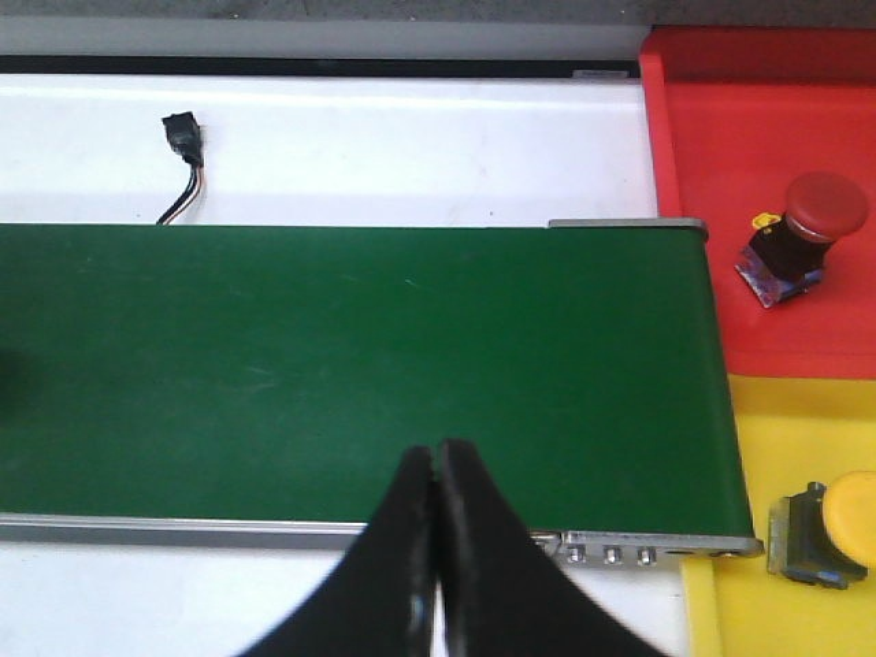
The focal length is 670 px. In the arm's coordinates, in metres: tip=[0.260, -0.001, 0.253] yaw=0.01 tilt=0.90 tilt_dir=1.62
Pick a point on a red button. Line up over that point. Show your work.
Red button: at (826, 201)
Going straight down, the gripper lands at: (477, 618)
Error right in the picture ≈ 0.179 m
Error up in the picture ≈ 0.181 m
Picture right, in the arm's axes = (cos(yaw), sin(yaw)) = (cos(0.01), sin(0.01)) = (1.000, 0.010)
Picture up, in the arm's axes = (-sin(yaw), cos(yaw)) = (-0.010, 1.000)
Move = error right * picture right + error up * picture up = 0.179 * (1.000, 0.010) + 0.181 * (-0.010, 1.000) = (0.177, 0.183) m
New position = tip + move = (0.260, -0.001) + (0.177, 0.183) = (0.437, 0.182) m
Length of the move = sqrt(0.177^2 + 0.183^2) = 0.255 m
Lined up before moving (within 0.02 m)? 0.255 >= 0.02, so no
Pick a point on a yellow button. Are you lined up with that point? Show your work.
Yellow button: at (850, 498)
Going straight down, the gripper lands at: (477, 618)
Error right in the picture ≈ 0.149 m
Error up in the picture ≈ 0.040 m
Picture right, in the arm's axes = (cos(yaw), sin(yaw)) = (cos(0.01), sin(0.01)) = (1.000, 0.010)
Picture up, in the arm's axes = (-sin(yaw), cos(yaw)) = (-0.010, 1.000)
Move = error right * picture right + error up * picture up = 0.149 * (1.000, 0.010) + 0.040 * (-0.010, 1.000) = (0.149, 0.041) m
New position = tip + move = (0.260, -0.001) + (0.149, 0.041) = (0.409, 0.040) m
Length of the move = sqrt(0.149^2 + 0.041^2) = 0.155 m
Lined up (within 0.02 m)? 0.155 >= 0.02, so no
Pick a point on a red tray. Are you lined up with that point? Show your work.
Red tray: at (753, 108)
Going straight down, the gripper lands at: (477, 618)
Error right in the picture ≈ 0.199 m
Error up in the picture ≈ 0.316 m
Picture right, in the arm's axes = (cos(yaw), sin(yaw)) = (cos(0.01), sin(0.01)) = (1.000, 0.010)
Picture up, in the arm's axes = (-sin(yaw), cos(yaw)) = (-0.010, 1.000)
Move = error right * picture right + error up * picture up = 0.199 * (1.000, 0.010) + 0.316 * (-0.010, 1.000) = (0.196, 0.318) m
New position = tip + move = (0.260, -0.001) + (0.196, 0.318) = (0.456, 0.317) m
Length of the move = sqrt(0.196^2 + 0.318^2) = 0.374 m
Lined up (within 0.02 m)? 0.374 >= 0.02, so no
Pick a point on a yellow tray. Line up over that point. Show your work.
Yellow tray: at (808, 430)
Going straight down, the gripper lands at: (477, 618)
Error right in the picture ≈ 0.176 m
Error up in the picture ≈ 0.094 m
Picture right, in the arm's axes = (cos(yaw), sin(yaw)) = (cos(0.01), sin(0.01)) = (1.000, 0.010)
Picture up, in the arm's axes = (-sin(yaw), cos(yaw)) = (-0.010, 1.000)
Move = error right * picture right + error up * picture up = 0.176 * (1.000, 0.010) + 0.094 * (-0.010, 1.000) = (0.175, 0.096) m
New position = tip + move = (0.260, -0.001) + (0.175, 0.096) = (0.435, 0.095) m
Length of the move = sqrt(0.175^2 + 0.096^2) = 0.200 m
Lined up before moving (within 0.02 m)? 0.200 >= 0.02, so no
